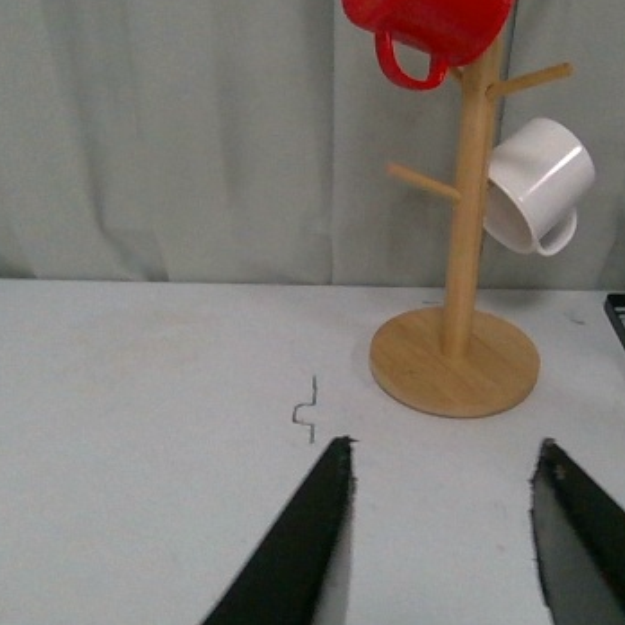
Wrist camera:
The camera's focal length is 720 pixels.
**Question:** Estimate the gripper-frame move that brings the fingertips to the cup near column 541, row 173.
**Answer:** right by 0.107 metres, down by 0.097 metres, forward by 0.368 metres

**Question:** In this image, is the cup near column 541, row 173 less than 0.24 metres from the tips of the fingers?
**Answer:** no

